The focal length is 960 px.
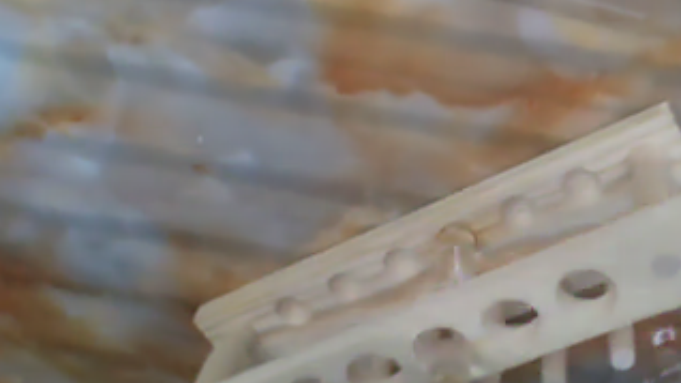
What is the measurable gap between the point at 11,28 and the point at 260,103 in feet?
0.338

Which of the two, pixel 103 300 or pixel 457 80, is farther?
pixel 103 300

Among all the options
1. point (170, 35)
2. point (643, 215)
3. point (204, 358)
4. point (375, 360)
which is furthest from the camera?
point (204, 358)

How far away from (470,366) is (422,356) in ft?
0.058

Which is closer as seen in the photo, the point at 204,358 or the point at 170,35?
the point at 170,35

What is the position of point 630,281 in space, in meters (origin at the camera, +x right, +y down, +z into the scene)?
(0.098, 0.031, 0.319)

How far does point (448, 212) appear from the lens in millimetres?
405

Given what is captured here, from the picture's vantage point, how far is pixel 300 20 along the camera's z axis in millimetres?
384

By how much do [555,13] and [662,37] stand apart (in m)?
0.042

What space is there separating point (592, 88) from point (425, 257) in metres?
0.103

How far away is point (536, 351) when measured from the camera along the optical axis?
13.49 inches

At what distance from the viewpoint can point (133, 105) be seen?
419mm

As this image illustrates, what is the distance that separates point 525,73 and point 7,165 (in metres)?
0.232

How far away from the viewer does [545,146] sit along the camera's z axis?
1.287 ft

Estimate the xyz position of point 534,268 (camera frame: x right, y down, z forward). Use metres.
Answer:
(0.066, 0.027, 0.327)

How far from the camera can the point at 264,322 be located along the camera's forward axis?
45.3 centimetres

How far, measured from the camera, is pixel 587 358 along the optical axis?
44.7cm

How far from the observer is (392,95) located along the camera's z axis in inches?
15.47

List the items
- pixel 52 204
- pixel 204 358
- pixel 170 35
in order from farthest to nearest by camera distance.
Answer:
pixel 204 358
pixel 52 204
pixel 170 35

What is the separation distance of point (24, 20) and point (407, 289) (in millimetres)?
193

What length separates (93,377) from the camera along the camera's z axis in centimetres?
51.0

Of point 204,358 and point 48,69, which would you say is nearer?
point 48,69

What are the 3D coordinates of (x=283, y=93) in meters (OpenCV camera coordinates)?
(-0.023, -0.041, 0.403)
